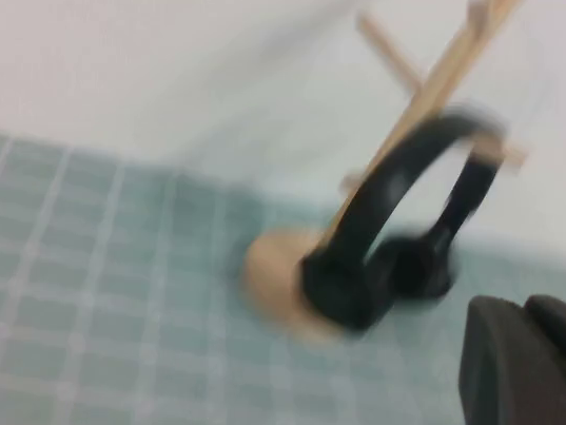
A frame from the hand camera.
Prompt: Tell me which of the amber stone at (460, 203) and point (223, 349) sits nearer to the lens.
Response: amber stone not visible

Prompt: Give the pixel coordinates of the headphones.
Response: (393, 175)

